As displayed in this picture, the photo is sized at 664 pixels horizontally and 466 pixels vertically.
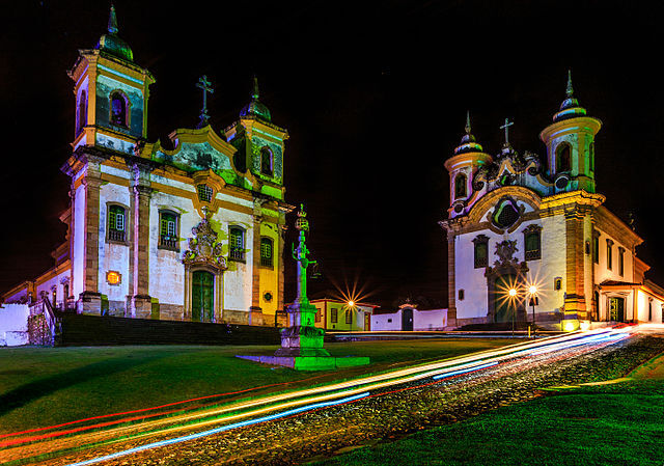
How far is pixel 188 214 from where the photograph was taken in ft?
98.0

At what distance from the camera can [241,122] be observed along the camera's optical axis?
3431 cm

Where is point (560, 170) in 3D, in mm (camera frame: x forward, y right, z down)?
(35500, 14579, -3967)

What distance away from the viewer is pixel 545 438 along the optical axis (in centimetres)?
573

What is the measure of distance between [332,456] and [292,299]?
48.8m

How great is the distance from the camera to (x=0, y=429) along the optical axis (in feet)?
25.8

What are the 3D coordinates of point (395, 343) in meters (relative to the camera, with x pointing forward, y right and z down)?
(23.06, 2.64, 4.55)

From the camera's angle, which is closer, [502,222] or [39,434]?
[39,434]

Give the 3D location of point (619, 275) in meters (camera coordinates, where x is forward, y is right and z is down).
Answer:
(40.38, 20.87, 3.08)

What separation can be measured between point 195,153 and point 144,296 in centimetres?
871

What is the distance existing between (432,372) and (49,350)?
11847 mm

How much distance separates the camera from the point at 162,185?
29016 millimetres

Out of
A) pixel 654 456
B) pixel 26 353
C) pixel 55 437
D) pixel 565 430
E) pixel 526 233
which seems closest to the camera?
pixel 654 456

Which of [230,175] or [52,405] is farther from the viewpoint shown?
[230,175]

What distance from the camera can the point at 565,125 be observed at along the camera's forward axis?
34.9 meters

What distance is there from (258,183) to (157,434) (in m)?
27.3

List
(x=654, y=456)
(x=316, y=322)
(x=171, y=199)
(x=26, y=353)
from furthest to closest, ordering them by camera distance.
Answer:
1. (x=316, y=322)
2. (x=171, y=199)
3. (x=26, y=353)
4. (x=654, y=456)

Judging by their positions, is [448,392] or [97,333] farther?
[97,333]

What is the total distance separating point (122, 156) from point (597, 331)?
24582 mm

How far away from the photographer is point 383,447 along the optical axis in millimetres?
5734

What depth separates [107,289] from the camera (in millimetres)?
25938

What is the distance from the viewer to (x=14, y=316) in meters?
26.1

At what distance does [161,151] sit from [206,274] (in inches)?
276
